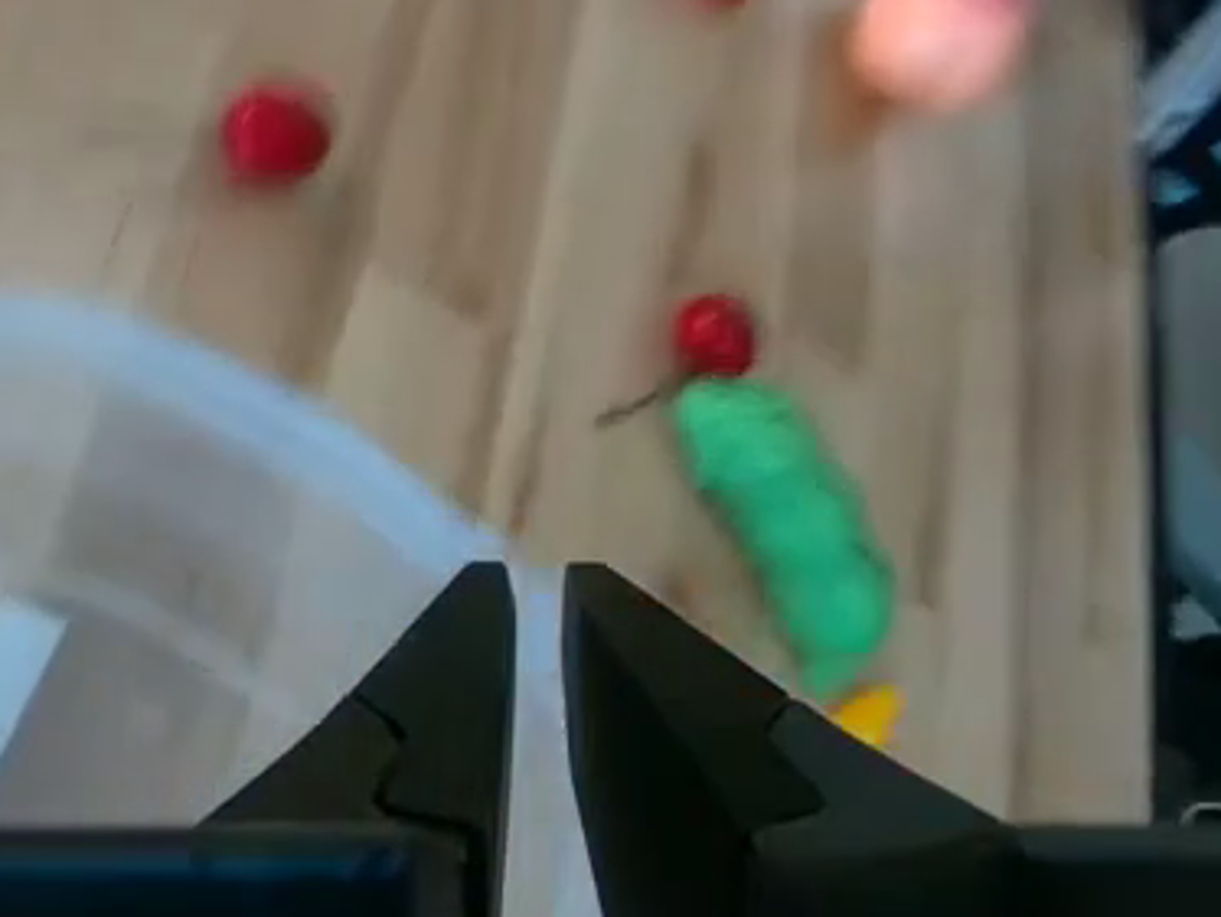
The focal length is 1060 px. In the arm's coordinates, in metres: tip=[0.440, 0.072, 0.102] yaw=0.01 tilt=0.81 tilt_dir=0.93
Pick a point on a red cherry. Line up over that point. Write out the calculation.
Red cherry: at (272, 132)
Where the gripper would land: (214, 665)
Error right in the picture ~ 0.000 m
Error up in the picture ~ 0.102 m
Picture right, in the arm's axes = (cos(yaw), sin(yaw)) = (cos(0.01), sin(0.01)) = (1.000, 0.010)
Picture up, in the arm's axes = (-sin(yaw), cos(yaw)) = (-0.010, 1.000)
Move = error right * picture right + error up * picture up = 0.000 * (1.000, 0.010) + 0.102 * (-0.010, 1.000) = (-0.001, 0.102) m
New position = tip + move = (0.440, 0.072) + (-0.001, 0.102) = (0.439, 0.174) m
Length of the move = sqrt((-0.001)**2 + 0.102**2) = 0.102 m
Lined up to begin with (within 0.02 m)? 0.102 >= 0.02, so no
